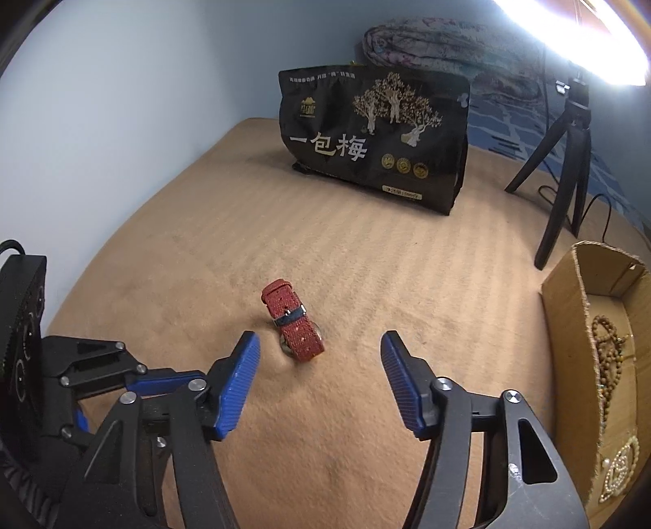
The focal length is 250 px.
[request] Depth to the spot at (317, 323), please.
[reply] 14.7 centimetres, roughly.
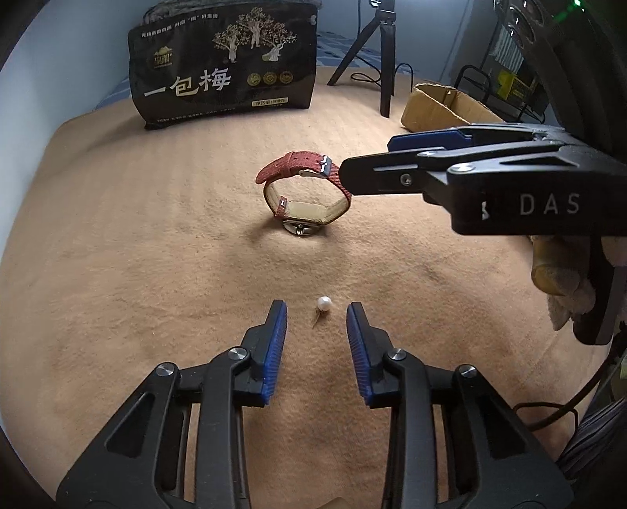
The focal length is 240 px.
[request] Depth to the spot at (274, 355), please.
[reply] 8.0 centimetres, roughly.
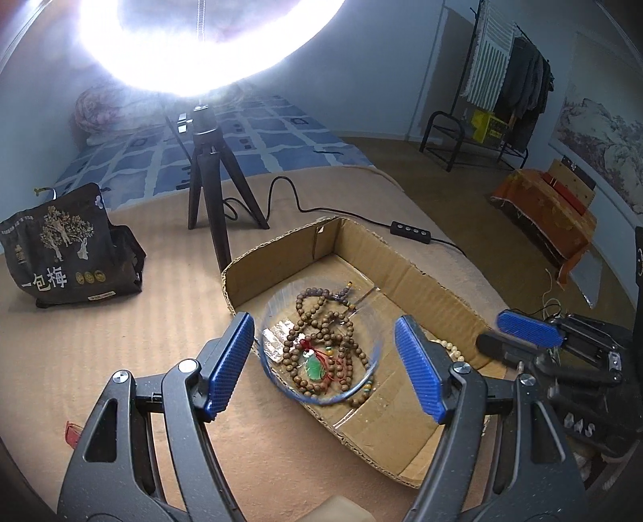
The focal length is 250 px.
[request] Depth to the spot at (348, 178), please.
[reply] 49.7 centimetres, roughly.
